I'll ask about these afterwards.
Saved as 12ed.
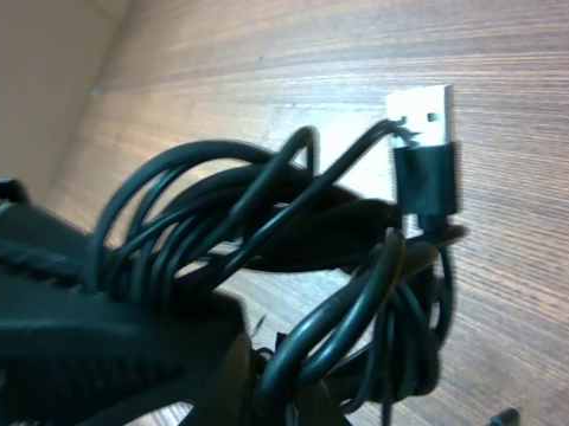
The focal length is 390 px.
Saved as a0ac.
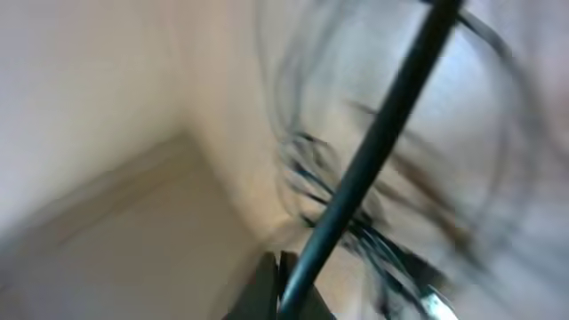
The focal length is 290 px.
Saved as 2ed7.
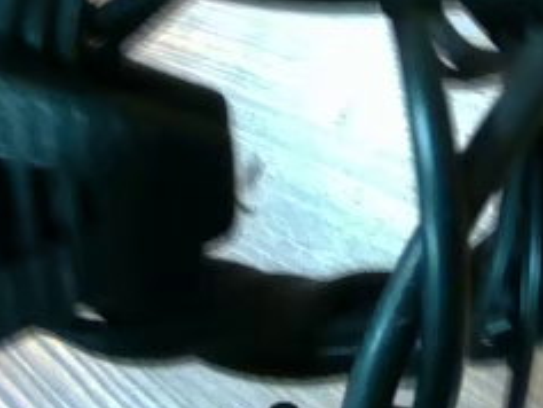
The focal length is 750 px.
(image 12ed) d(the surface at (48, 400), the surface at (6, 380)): 0.012 meters
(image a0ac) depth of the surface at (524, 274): 0.145 meters
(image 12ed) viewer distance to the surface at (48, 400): 0.093 meters
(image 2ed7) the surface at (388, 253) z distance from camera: 0.261 meters
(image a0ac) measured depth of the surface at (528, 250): 0.136 meters
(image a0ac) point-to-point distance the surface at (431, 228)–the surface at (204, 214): 0.780 meters
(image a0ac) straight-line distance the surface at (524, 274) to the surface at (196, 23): 0.351 meters
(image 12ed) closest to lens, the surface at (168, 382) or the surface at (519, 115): the surface at (168, 382)
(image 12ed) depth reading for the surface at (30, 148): 0.769 meters
